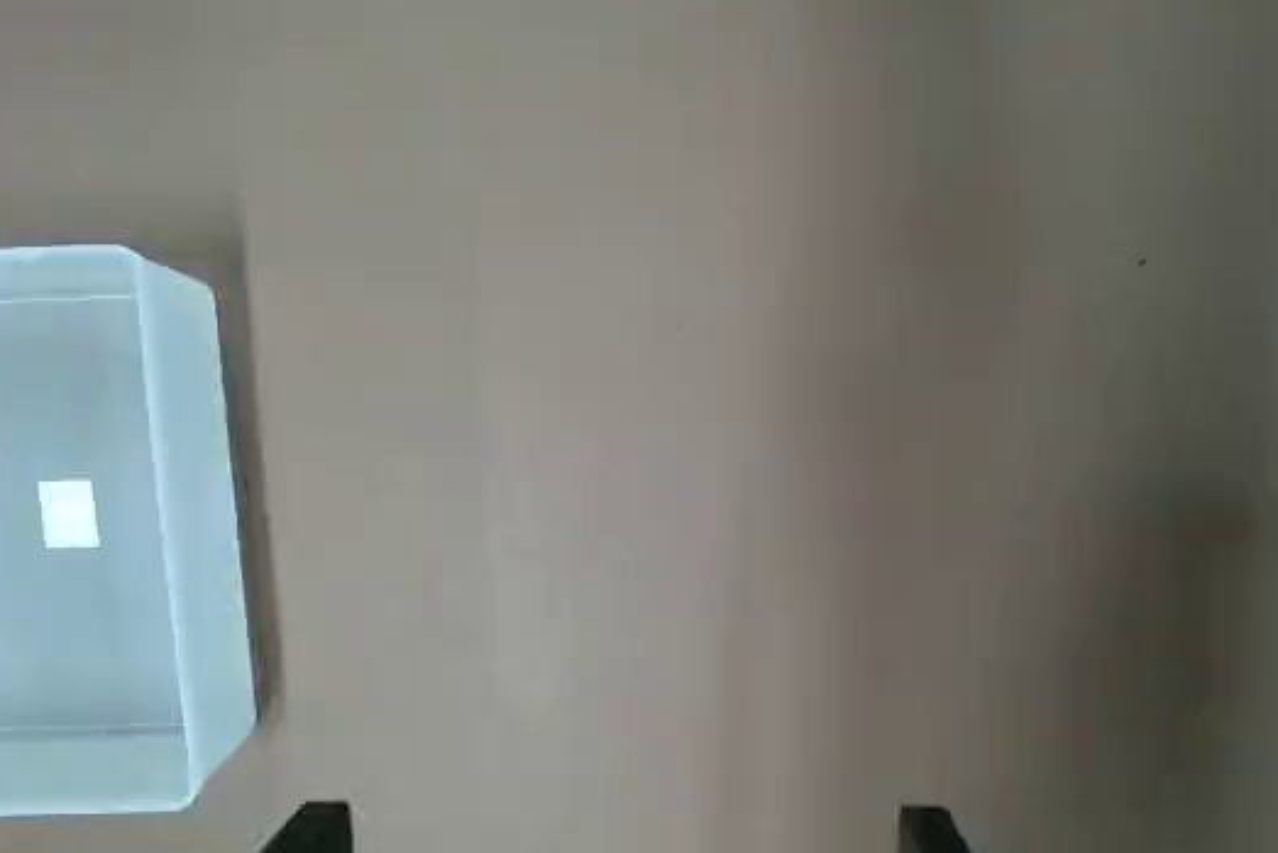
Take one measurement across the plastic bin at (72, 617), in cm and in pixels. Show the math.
True span ≈ 32.7 cm
Opposite edges: (75, 248), (75, 812)
Apparent span = 812 - 248 = 564 px
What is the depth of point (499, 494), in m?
0.624
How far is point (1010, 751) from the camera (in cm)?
64.5
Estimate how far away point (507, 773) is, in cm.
65.0
